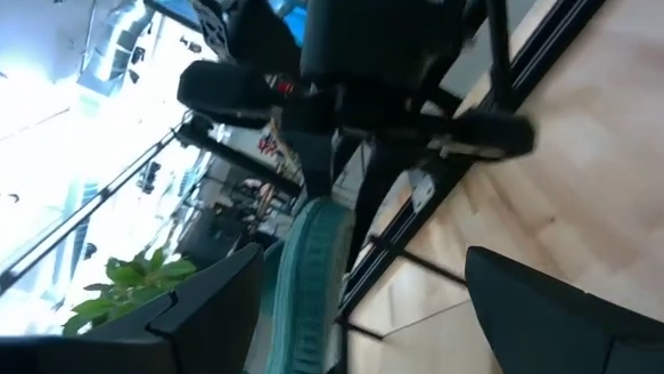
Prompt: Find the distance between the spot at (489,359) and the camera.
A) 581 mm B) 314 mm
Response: B

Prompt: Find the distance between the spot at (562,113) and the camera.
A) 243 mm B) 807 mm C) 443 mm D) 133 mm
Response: C

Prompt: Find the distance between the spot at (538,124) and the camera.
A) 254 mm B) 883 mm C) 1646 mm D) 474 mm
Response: D

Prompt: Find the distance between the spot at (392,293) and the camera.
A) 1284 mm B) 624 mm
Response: B

